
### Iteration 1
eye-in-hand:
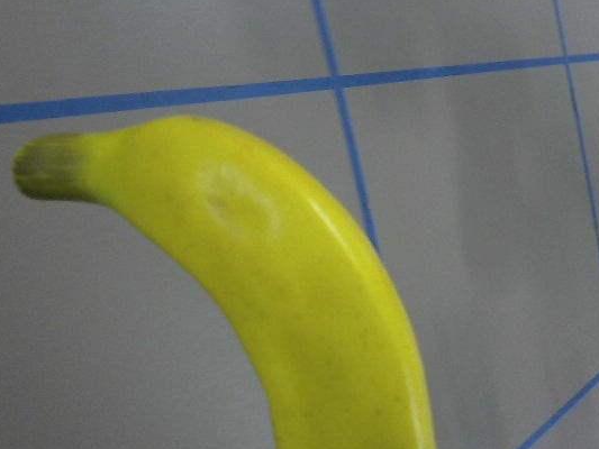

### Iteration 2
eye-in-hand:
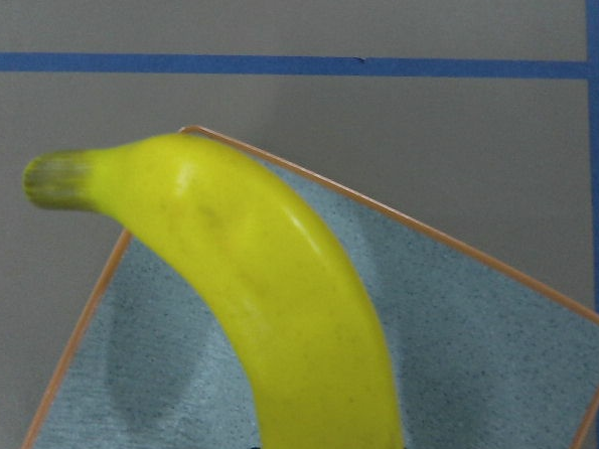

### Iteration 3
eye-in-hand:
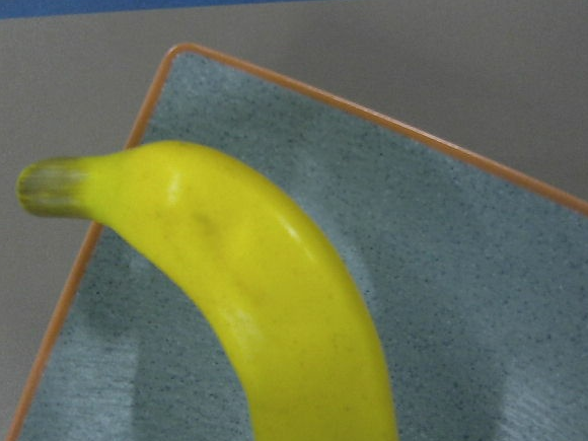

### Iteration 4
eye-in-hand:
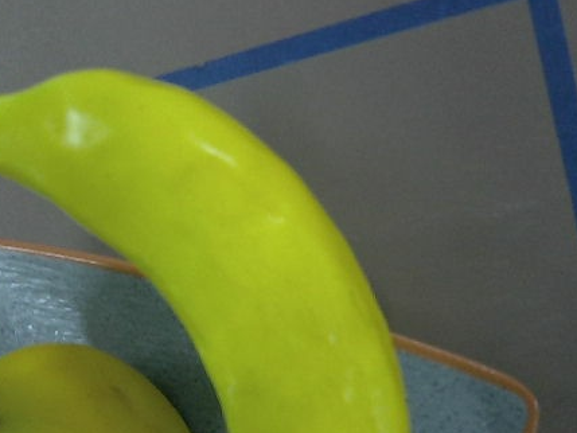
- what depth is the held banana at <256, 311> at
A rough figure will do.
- 12 cm
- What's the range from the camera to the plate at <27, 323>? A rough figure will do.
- 23 cm
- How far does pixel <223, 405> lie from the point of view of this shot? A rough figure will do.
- 12 cm
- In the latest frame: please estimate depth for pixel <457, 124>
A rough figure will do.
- 24 cm
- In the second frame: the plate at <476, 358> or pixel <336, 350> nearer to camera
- pixel <336, 350>
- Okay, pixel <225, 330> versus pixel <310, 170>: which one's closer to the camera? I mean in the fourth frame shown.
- pixel <225, 330>
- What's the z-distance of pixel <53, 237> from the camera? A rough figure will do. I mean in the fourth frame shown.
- 28 cm
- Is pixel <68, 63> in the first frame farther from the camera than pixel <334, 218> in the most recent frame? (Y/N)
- Y
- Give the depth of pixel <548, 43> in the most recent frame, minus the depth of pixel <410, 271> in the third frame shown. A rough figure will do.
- 6 cm
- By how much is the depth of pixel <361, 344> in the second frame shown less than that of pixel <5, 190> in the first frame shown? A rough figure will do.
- 16 cm
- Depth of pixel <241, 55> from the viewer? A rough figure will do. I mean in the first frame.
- 36 cm
